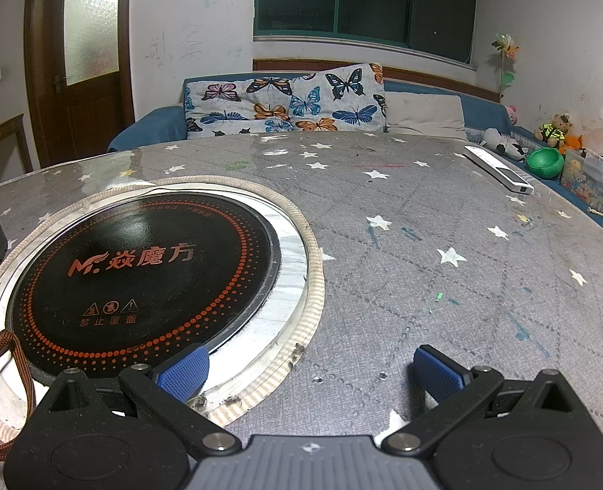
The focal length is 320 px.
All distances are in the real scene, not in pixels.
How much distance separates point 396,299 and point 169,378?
141mm

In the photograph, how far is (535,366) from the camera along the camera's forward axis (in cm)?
13.6

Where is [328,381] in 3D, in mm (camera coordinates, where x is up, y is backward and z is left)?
(-65, -139, -13)

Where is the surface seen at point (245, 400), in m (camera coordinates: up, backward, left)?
(-0.070, -0.129, 0.026)

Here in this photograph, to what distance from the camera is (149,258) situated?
0.730 feet

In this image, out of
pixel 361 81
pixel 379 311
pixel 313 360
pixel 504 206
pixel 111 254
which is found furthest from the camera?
pixel 361 81

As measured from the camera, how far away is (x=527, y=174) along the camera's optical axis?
0.462m

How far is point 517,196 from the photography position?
35.8cm

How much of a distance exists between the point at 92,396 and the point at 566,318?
273mm

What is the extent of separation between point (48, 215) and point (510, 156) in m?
2.380

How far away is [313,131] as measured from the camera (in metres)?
0.530

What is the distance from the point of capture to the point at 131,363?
0.143m

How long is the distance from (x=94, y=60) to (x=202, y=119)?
3.987 feet

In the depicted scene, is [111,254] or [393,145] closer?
[111,254]

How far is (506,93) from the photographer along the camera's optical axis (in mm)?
2086

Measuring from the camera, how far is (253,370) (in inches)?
5.68

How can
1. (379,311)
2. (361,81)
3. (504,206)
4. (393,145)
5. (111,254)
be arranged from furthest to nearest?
1. (361,81)
2. (393,145)
3. (504,206)
4. (111,254)
5. (379,311)

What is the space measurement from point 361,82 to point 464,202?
64.07 inches

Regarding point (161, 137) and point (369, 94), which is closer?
point (161, 137)

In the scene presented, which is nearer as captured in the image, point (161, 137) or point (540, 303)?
point (540, 303)

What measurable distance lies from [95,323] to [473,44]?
3.526 m

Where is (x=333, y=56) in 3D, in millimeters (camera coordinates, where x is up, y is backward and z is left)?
(1578, -2260, -250)

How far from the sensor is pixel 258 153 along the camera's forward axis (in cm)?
41.9
